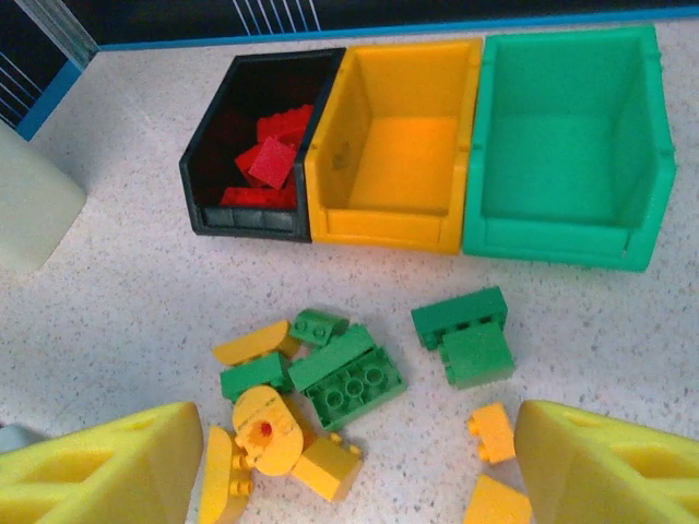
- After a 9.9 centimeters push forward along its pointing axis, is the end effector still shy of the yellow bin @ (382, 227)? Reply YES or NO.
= YES
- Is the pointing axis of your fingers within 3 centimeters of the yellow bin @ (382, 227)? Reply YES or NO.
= NO
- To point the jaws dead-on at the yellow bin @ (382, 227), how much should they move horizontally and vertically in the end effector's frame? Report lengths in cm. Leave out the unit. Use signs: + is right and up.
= [2.2, -4.7]
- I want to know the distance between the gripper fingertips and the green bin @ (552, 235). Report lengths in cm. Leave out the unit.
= 24.7
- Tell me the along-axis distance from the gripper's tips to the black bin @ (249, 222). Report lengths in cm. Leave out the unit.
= 28.4
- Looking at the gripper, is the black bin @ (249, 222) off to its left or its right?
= left
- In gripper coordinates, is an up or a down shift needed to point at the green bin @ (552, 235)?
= down
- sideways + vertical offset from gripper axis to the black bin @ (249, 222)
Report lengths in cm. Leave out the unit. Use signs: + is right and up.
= [-9.2, -5.9]
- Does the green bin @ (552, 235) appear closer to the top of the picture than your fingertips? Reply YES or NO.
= YES
